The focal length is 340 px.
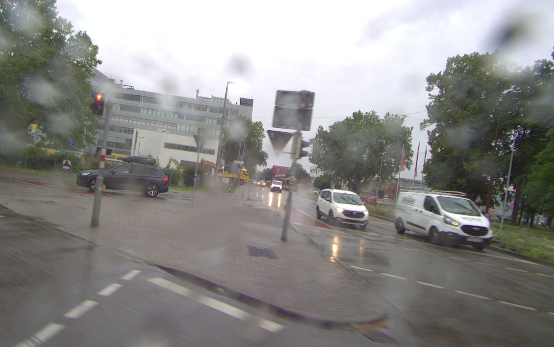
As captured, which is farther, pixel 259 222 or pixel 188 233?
pixel 259 222

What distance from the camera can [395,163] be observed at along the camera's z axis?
81.8 m

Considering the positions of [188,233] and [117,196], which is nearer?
[188,233]

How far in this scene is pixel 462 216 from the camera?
1333 centimetres

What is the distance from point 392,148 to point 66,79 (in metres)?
68.4

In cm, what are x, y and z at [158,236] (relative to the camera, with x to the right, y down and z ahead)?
(-285, 146, 806)

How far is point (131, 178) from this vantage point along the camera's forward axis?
17691 mm

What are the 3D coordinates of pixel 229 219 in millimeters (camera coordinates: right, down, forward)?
(-1835, 1718, 13106)

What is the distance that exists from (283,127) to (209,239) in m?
4.07

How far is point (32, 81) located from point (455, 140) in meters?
51.9

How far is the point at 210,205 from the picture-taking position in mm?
18509

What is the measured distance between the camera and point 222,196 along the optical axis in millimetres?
27602

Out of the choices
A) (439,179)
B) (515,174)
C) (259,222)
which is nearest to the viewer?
(259,222)

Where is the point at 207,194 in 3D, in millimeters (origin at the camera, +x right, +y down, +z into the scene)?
(-5587, 1641, 27230)

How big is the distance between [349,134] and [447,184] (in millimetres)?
32738

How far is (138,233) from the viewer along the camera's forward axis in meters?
7.95

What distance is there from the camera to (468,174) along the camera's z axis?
50920mm

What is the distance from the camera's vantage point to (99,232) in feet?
24.7

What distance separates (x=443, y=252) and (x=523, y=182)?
1533 inches

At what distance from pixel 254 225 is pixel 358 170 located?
67864 millimetres

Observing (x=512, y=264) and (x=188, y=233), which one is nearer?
(x=188, y=233)

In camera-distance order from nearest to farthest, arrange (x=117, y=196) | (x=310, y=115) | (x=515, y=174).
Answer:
(x=310, y=115), (x=117, y=196), (x=515, y=174)

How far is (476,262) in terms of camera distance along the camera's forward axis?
1065 cm
